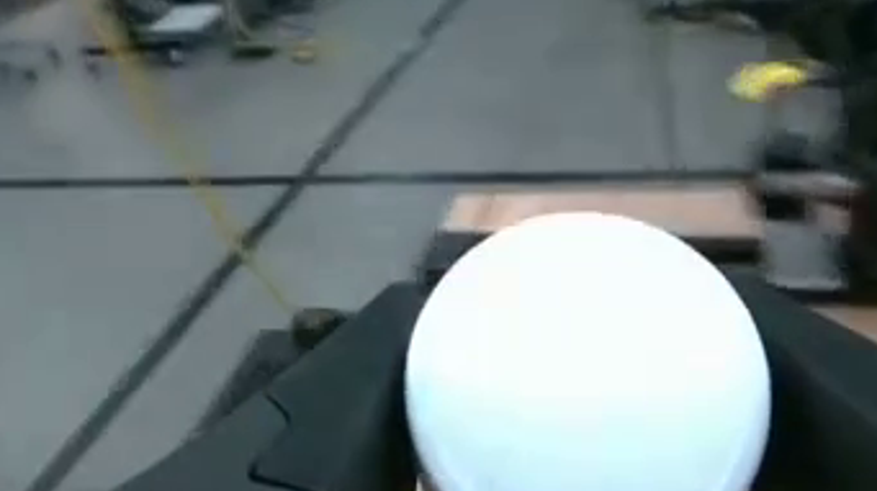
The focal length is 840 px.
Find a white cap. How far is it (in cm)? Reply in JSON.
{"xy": [585, 368], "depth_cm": 8.5}
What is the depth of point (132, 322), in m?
2.232
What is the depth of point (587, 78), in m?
3.277
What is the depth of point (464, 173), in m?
2.712
